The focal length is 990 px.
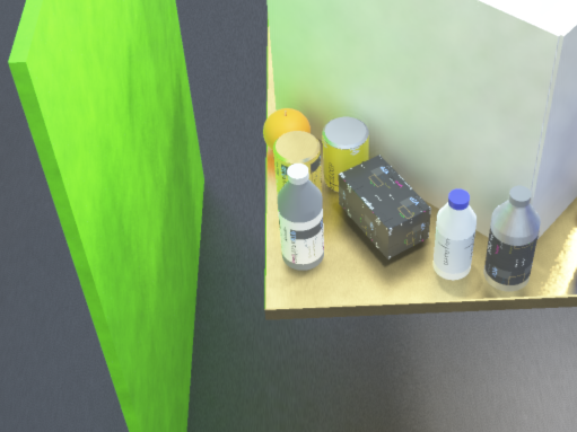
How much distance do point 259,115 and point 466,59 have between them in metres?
1.657

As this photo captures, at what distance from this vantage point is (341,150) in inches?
61.26

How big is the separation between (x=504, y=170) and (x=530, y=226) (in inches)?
3.76

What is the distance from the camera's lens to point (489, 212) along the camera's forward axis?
1.516m

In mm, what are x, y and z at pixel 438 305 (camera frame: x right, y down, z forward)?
(225, 133, 1485)

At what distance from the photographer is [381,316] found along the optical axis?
8.068ft

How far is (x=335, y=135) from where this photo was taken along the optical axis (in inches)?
61.70

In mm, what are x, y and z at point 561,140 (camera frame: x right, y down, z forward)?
(390, -108, 1401)

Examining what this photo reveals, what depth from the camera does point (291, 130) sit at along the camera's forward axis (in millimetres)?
1646

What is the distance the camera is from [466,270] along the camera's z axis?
1.498 m

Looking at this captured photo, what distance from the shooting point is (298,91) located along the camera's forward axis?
167.9 centimetres

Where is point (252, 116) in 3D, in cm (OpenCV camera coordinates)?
(-10.8, -29.7, 296.7)

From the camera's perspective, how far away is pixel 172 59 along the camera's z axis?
2.258 metres

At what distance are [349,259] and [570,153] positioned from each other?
0.371m

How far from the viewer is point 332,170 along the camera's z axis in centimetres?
160.0
